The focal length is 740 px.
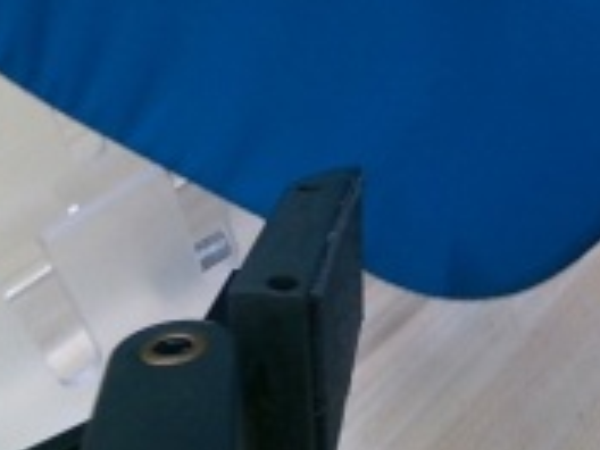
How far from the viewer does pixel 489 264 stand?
0.13m

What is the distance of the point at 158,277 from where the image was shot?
0.18m

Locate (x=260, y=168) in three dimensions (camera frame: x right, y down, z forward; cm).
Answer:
(-0.7, -1.1, 15.0)

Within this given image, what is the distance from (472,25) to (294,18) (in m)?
0.04

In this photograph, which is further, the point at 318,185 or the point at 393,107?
the point at 393,107

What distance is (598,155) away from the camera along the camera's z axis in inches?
4.08

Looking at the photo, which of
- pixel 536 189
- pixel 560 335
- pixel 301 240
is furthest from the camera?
pixel 560 335

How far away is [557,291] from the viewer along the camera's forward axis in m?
0.20

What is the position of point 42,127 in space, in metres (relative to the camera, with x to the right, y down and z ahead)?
(-0.069, -0.027, 0.221)

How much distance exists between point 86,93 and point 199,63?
2.7cm

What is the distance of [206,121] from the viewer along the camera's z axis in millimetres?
153

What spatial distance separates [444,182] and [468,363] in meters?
0.08

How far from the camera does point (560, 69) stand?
11.4 cm

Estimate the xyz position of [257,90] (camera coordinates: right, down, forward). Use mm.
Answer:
(-7, -26, 147)

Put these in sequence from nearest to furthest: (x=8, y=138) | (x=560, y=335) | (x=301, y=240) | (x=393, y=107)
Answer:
(x=301, y=240)
(x=393, y=107)
(x=560, y=335)
(x=8, y=138)

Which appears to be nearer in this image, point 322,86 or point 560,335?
point 322,86

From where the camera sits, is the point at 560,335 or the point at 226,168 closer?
the point at 226,168

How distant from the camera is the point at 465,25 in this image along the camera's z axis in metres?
0.12

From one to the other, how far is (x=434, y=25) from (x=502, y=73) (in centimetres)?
1.5

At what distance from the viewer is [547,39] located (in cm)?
11.7

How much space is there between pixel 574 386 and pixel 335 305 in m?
0.12

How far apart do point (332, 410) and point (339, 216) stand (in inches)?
0.98

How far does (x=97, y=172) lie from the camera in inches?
9.49
